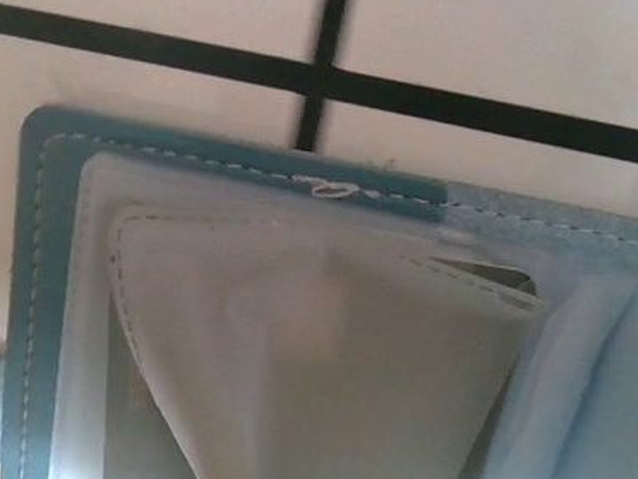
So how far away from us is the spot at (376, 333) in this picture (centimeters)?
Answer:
roughly 9.1 centimeters
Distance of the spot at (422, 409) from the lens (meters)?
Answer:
roughly 0.092 meters
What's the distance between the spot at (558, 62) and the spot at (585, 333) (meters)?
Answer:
roughly 0.033 meters
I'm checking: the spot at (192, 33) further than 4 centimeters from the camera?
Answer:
yep
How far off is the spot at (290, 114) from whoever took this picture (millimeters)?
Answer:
roughly 92 millimeters
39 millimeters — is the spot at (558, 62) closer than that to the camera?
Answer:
nope
